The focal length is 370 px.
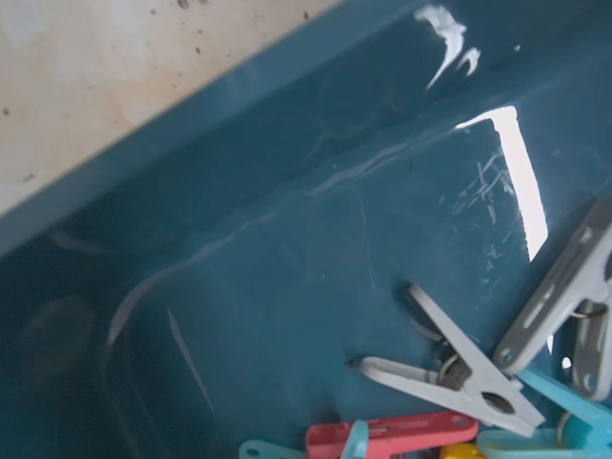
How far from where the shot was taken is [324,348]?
122 millimetres

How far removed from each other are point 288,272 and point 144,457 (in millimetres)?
83

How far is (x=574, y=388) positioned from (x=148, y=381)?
0.142 meters

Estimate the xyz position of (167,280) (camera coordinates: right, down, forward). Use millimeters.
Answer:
(-46, 17, 121)

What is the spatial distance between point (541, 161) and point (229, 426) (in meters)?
0.129

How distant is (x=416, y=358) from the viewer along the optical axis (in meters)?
0.121

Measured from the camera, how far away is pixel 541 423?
11.6cm

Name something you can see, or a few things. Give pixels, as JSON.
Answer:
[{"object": "storage box", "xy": [105, 172]}]

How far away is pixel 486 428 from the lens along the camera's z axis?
113 mm

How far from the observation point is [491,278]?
4.67 inches

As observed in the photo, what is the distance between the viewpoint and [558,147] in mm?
115

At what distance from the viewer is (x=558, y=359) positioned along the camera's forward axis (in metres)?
0.118

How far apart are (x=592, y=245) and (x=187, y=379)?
0.134m

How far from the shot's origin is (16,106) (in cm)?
11.9

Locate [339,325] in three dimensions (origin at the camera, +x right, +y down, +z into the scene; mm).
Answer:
(11, 31, 121)
